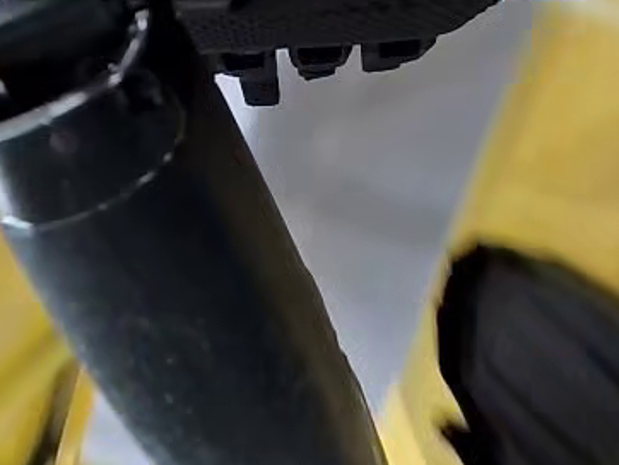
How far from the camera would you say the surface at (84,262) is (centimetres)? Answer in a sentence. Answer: Relative to the camera, the surface at (84,262) sits at a depth of 6.2cm.
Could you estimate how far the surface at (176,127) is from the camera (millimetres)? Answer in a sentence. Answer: The depth of the surface at (176,127) is 59mm.
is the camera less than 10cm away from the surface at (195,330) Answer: Yes
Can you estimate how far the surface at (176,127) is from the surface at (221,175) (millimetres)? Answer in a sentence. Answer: Going straight from the surface at (221,175) to the surface at (176,127) covers 9mm.
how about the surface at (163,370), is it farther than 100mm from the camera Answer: No
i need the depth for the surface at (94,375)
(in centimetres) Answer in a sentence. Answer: The surface at (94,375) is at a depth of 7.5cm.
